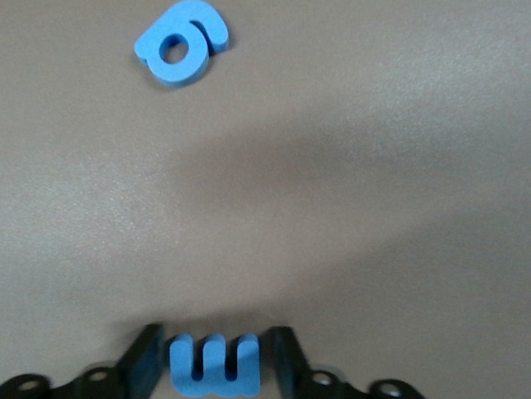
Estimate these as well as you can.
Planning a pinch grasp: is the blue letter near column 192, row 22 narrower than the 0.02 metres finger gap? No
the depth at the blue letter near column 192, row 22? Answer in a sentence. It's roughly 0.137 metres from the lens.
